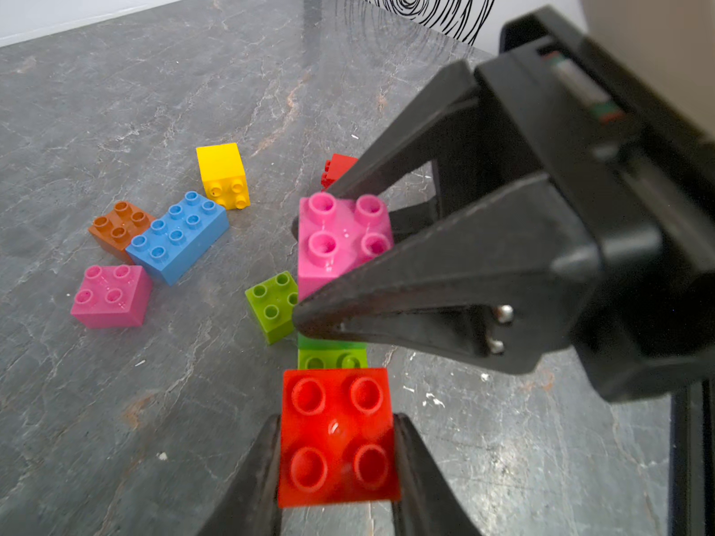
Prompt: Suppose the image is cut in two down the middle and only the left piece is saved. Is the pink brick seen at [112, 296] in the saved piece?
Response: yes

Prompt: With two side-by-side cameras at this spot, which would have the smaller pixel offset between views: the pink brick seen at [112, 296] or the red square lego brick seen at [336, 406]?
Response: the pink brick

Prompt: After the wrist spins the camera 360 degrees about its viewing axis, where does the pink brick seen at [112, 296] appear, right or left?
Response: left

